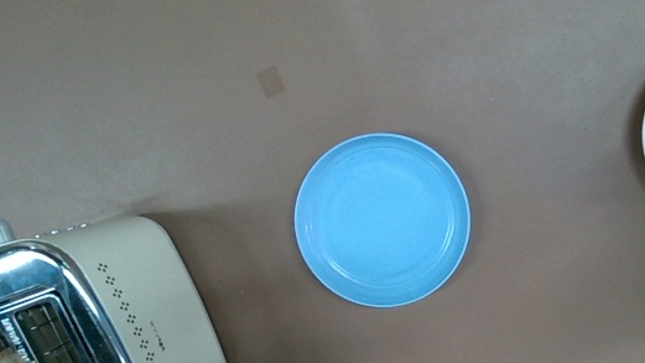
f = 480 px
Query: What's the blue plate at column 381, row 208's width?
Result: 19.9 cm.
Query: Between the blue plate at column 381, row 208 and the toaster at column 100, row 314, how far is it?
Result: 29.6 cm.
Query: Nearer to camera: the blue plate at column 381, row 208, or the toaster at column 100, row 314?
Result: The toaster.
